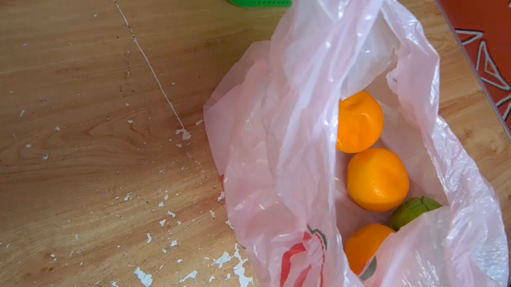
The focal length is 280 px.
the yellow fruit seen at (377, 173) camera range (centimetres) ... 33.8
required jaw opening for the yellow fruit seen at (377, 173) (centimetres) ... 7.5
